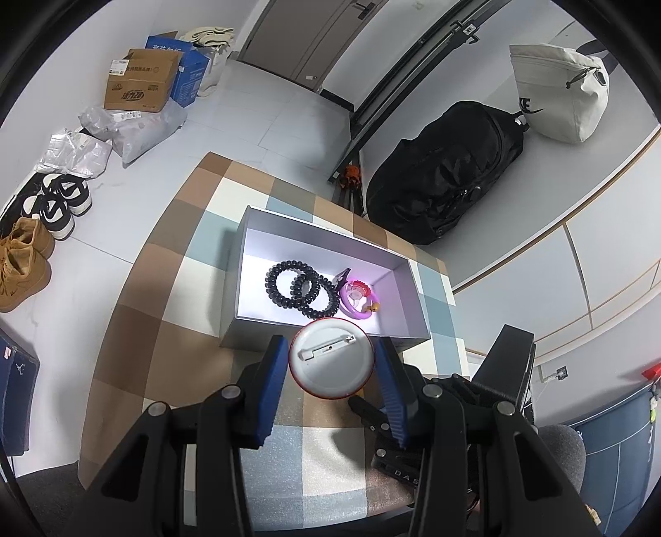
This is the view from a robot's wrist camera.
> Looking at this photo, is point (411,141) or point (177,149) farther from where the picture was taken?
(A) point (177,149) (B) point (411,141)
(A) point (177,149)
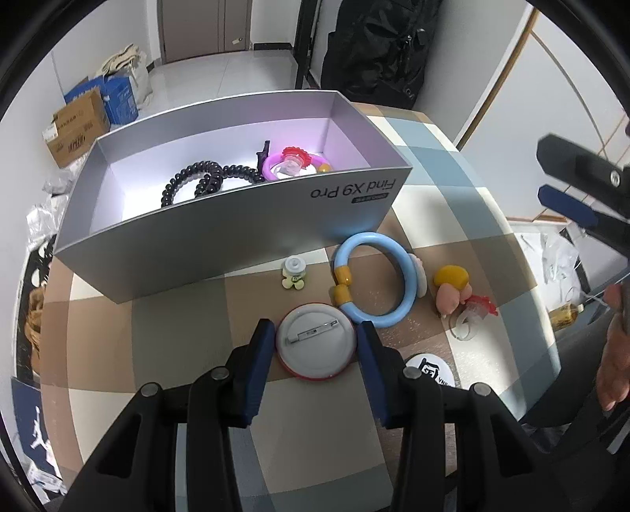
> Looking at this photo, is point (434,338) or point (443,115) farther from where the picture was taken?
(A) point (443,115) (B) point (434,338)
(A) point (443,115)
